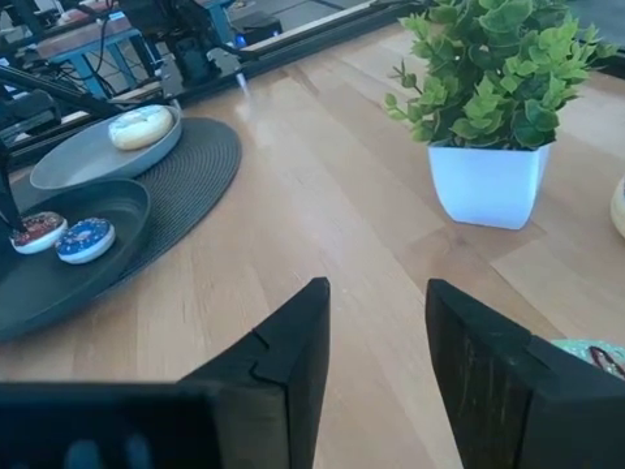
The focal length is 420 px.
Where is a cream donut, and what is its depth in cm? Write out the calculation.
Position in the image: (139, 127)
Endpoints: (111, 137), (174, 116)
Size in the image = √((174 - 111)² + (137 - 116)²) = 66 px
Real size ≈ 8.2 cm
Depth = focal length · real size / size in the image = 420 · 8.2 / 66 = 52.2 cm
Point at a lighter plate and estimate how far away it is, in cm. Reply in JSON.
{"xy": [76, 164], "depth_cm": 53.8}
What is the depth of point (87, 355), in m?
0.293
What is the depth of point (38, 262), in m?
0.383
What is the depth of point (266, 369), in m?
0.062
